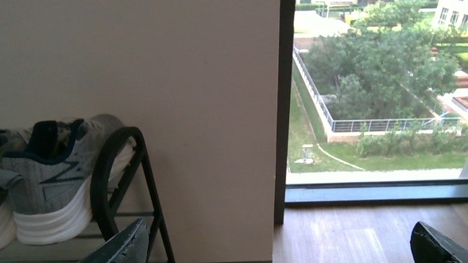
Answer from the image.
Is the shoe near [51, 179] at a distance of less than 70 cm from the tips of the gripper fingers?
Yep
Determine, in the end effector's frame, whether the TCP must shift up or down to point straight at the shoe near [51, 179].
Down
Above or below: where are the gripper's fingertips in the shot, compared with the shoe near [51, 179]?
Below
